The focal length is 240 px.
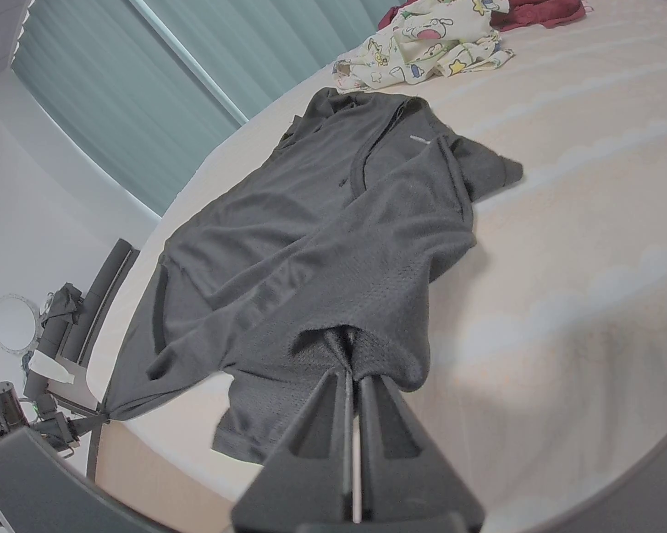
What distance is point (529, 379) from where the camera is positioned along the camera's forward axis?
0.071 m

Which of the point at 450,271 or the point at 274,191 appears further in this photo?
the point at 274,191

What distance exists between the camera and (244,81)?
1.259 metres

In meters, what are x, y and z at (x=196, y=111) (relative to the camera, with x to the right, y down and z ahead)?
(-1.040, -1.120, 1.407)

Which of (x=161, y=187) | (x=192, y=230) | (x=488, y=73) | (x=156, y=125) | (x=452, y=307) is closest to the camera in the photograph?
(x=452, y=307)

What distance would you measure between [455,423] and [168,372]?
10.02 inches

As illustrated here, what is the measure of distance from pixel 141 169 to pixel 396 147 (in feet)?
8.528

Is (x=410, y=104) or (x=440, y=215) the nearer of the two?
(x=440, y=215)

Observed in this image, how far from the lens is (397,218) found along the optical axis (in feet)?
0.428

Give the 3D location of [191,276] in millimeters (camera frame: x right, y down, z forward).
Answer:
(-189, 16, 294)

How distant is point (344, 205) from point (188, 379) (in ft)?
0.678

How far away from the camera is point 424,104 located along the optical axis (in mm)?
196

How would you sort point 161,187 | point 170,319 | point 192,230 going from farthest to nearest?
point 161,187 > point 192,230 > point 170,319

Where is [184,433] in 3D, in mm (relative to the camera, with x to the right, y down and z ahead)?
(-130, 148, 167)

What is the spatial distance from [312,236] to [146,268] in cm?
69.4

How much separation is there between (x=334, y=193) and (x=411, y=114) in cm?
11.6

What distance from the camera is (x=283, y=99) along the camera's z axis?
3.111 feet

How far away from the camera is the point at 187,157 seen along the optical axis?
174.3cm

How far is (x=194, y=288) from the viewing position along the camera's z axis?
280 mm

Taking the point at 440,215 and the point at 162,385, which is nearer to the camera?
the point at 440,215

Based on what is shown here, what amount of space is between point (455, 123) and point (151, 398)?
41.1 centimetres

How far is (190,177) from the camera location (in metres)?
1.924

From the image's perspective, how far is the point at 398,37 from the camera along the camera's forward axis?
0.223m
